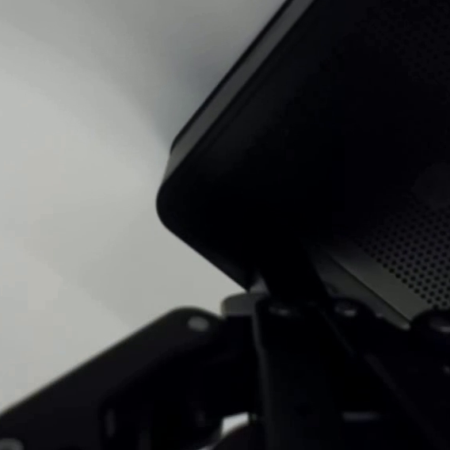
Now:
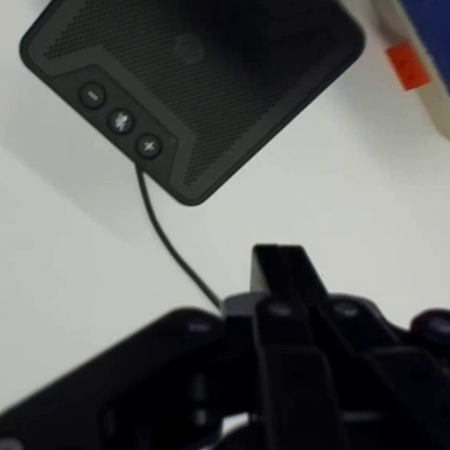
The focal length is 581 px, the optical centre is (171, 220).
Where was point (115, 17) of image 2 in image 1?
[314, 148]
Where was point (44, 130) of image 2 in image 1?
[170, 288]
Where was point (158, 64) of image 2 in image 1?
[383, 213]
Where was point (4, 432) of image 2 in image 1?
on the gripper
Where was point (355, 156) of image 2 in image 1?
out of view
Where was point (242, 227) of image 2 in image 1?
out of view
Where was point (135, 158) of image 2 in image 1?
hidden
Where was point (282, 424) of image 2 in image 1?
on the gripper
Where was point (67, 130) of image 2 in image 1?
[202, 286]
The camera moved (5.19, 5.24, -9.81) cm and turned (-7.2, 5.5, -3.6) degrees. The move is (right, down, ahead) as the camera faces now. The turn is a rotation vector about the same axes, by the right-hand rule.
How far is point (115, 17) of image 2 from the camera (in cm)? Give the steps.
Same point in image 1: (314, 148)
Lens distortion: small
Without the rotation = (314, 148) rotated by (7.2, -5.5, 3.6) degrees = (265, 82)
Disparity in x = 265 - 115 = 150 px
Pixels from centre = 265 - 171 = 94 px
Depth = (focal length * move right - pixels from centre * move ahead) / disparity = (581 * 5.19 - 94 * (-9.81)) / 150 = (3015.39 - (-922.14)) / 150 = 3937.53 / 150 = 26.3 cm
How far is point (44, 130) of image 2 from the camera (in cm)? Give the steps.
Same point in image 1: (170, 288)
Lens distortion: small
Without the rotation = (170, 288) rotated by (7.2, -5.5, 3.6) degrees = (112, 213)
Disparity in y = 213 - 130 = 83 px
Pixels from centre = 213 - 220 = -7 px
Depth = (focal length * move down - pixels from centre * move ahead) / disparity = (581 * 5.24 - (-7) * (-9.81)) / 83 = (3044.44 - 68.67) / 83 = 2975.77 / 83 = 35.9 cm
